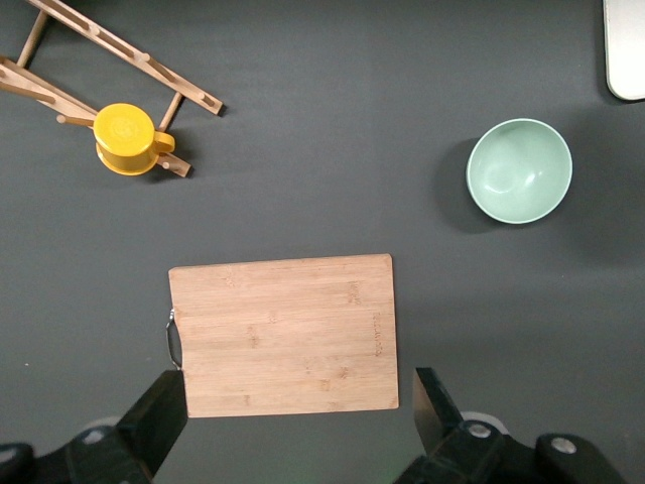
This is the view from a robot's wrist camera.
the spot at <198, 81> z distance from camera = 55.5 centimeters
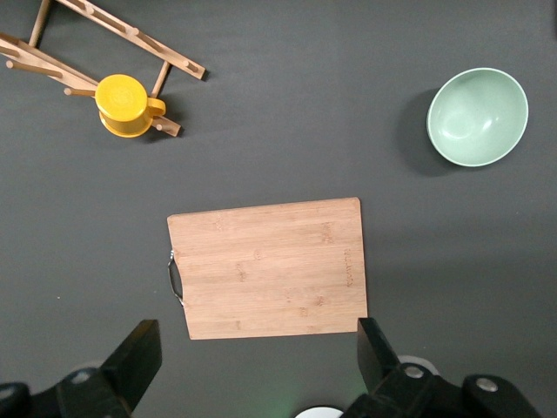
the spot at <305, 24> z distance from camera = 51.6 centimeters
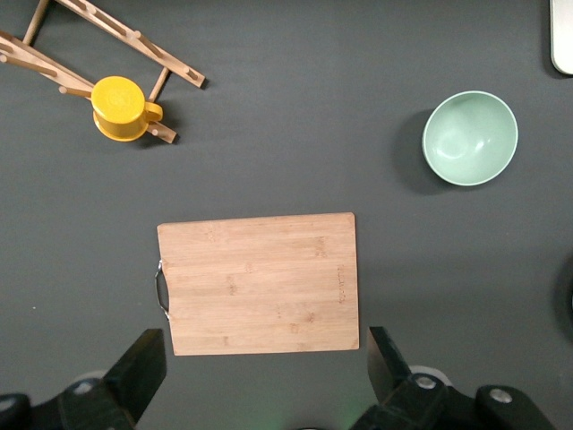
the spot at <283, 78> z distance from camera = 55.0 centimeters
